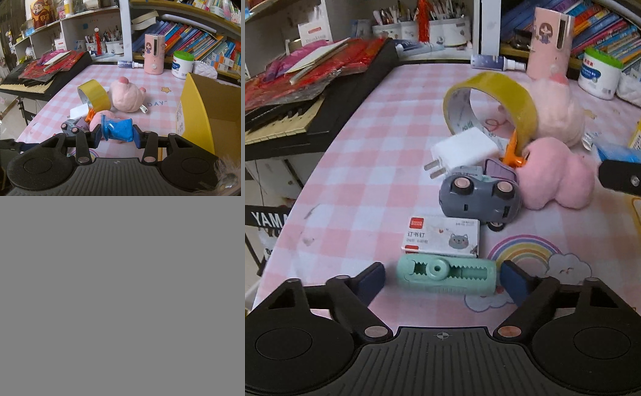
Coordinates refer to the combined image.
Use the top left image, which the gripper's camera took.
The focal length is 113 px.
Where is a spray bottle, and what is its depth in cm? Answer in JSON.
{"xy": [129, 64], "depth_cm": 48.1}
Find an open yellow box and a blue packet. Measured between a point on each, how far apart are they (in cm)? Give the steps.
Open yellow box: pixel (194, 108), depth ≈ 14.1 cm
Blue packet: pixel (119, 130), depth ≈ 12.5 cm
Gap across the image ≈ 11.7 cm
Depth gap = 14.1 - 12.5 = 1.6 cm
Straight-line distance = √(gap across the image² + depth gap²) = √(11.7² + 1.6²) = 11.8 cm
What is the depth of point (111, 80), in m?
0.421
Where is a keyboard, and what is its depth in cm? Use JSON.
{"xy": [37, 88], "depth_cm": 40.9}
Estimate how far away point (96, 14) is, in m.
0.636
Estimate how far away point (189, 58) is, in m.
0.337
